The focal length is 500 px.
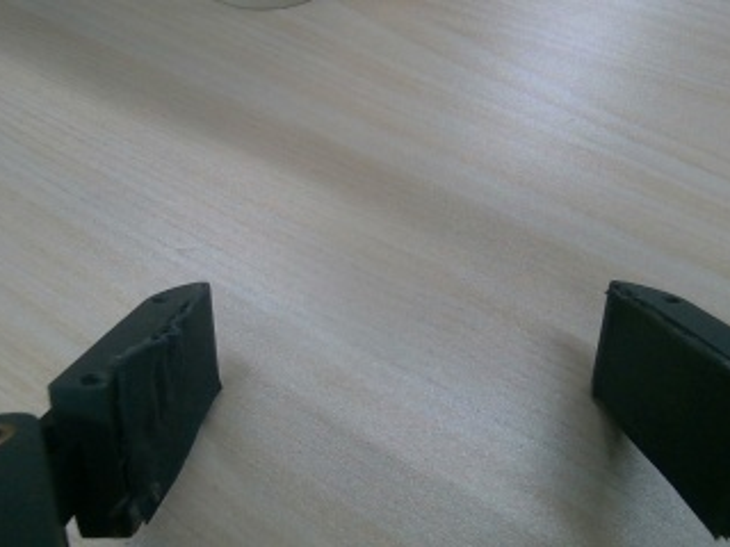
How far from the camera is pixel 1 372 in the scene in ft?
0.351

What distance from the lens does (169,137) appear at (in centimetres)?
14.0

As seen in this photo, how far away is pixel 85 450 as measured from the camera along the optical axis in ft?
0.199

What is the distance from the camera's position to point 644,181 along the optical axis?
133mm

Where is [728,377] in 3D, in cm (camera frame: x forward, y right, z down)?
(6.2, 4.5, 1.3)

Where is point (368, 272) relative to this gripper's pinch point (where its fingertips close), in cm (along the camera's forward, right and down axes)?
(0.7, -0.7, -0.7)

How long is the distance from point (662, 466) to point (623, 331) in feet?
0.068

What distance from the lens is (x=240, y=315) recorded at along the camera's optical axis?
114 mm

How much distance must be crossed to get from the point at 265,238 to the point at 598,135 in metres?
0.098

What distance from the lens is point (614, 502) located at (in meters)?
0.096

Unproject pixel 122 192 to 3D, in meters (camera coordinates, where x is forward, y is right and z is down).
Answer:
(0.131, -0.065, -0.022)

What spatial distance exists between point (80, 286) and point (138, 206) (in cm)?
2.5

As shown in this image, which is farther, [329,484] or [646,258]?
[646,258]

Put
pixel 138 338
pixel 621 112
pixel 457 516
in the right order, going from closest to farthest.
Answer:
pixel 138 338, pixel 457 516, pixel 621 112

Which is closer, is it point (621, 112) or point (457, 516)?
point (457, 516)

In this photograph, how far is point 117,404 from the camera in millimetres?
61

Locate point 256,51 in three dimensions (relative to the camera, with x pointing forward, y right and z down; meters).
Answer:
(0.158, -0.035, -0.071)

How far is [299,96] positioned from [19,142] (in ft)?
0.266

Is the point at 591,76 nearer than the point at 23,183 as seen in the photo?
No

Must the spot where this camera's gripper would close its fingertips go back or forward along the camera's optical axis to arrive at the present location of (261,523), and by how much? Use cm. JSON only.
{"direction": "back", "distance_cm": 1.9}

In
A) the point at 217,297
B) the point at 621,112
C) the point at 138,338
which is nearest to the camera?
the point at 138,338

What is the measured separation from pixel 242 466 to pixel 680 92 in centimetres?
16.0

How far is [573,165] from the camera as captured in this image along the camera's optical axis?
136 millimetres

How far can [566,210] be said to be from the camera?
0.422 feet

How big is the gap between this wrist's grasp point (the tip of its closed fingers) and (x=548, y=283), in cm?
3.7

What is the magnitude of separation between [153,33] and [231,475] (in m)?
0.143

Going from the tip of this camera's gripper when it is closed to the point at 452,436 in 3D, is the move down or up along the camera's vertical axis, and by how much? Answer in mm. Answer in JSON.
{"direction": "down", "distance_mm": 27}
